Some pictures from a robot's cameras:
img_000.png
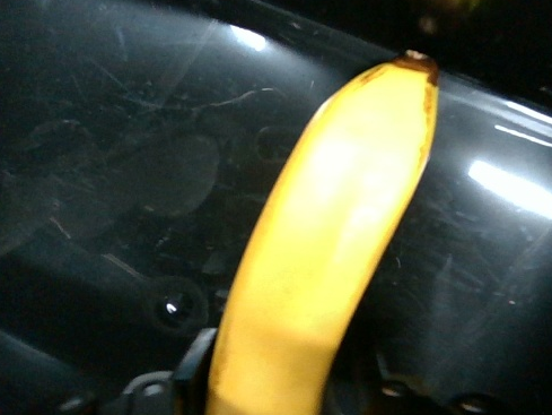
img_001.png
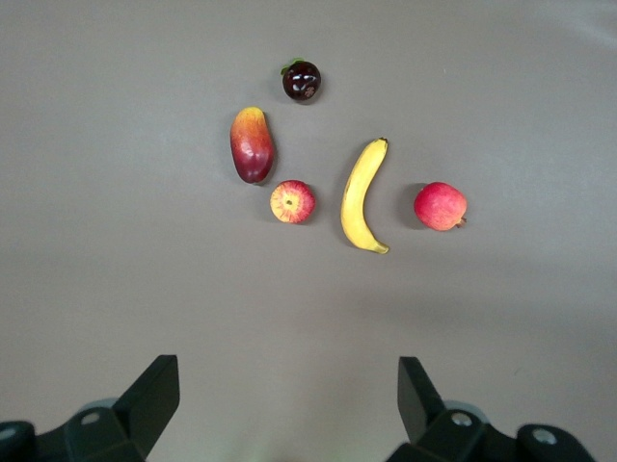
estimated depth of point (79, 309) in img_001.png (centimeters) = 69.0
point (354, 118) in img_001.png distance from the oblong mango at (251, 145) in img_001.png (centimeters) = 17.8
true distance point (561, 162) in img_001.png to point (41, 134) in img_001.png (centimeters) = 89.4
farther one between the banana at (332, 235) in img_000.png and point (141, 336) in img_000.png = point (141, 336) in img_000.png
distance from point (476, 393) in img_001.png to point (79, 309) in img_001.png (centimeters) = 74.7
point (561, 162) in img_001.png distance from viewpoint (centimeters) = 61.6
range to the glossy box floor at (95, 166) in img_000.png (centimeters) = 15.6
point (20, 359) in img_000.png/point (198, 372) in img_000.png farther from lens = point (20, 359) in img_000.png
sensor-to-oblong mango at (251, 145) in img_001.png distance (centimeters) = 58.8
